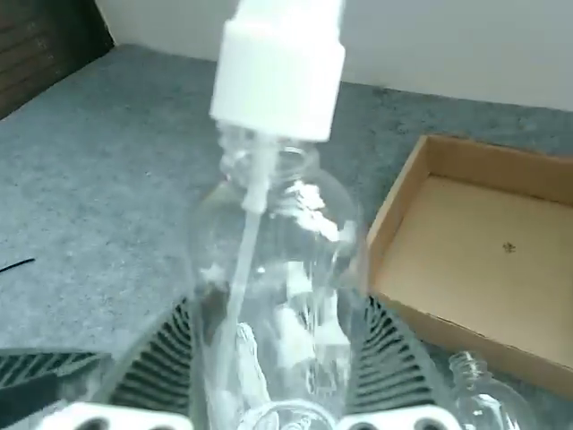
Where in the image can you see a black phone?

no black phone in view

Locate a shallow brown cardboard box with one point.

(393, 215)

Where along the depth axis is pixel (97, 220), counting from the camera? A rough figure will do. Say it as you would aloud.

fifteen inches

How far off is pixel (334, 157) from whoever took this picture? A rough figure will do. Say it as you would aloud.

fifteen inches

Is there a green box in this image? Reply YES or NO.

NO

